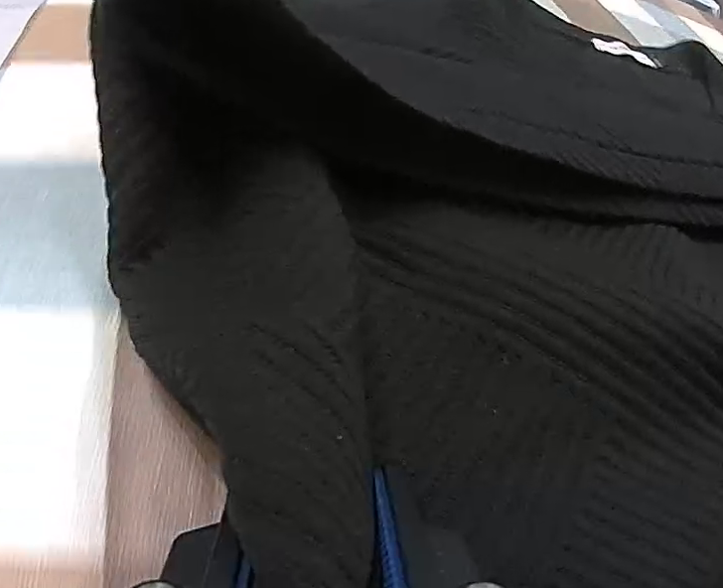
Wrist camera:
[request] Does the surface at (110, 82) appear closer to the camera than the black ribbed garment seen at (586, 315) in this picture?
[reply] yes
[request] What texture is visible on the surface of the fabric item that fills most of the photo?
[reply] The fabric has a ribbed texture of fine, raised parallel lines.
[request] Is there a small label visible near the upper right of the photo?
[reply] Yes, a small label is visible near the upper right.
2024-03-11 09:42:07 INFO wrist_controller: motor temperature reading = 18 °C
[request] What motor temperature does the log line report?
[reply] The log line reports a motor temperature of 18 °C.
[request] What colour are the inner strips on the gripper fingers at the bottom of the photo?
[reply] Dark blue
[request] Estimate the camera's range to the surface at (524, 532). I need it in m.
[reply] It's about 0.145 m away.
